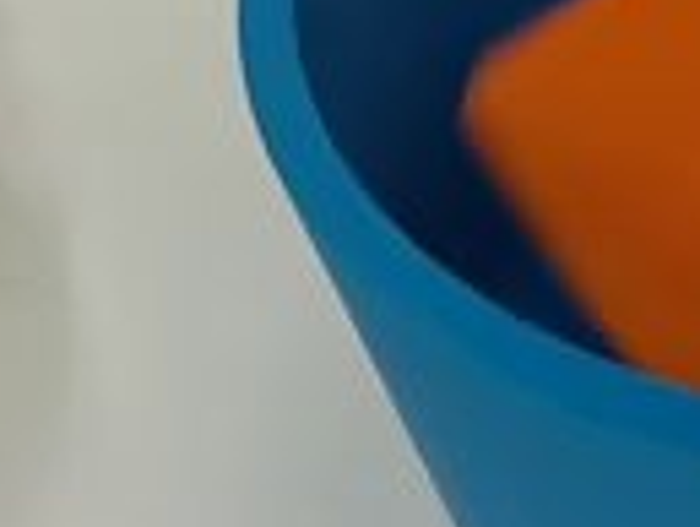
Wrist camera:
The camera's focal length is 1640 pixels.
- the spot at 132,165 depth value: 13.2 inches
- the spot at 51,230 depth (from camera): 13.0 inches
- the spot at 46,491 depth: 11.3 inches
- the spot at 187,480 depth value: 11.0 inches
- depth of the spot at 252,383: 11.4 inches
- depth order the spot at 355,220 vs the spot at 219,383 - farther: The spot at 219,383
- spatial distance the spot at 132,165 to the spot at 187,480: 3.2 inches
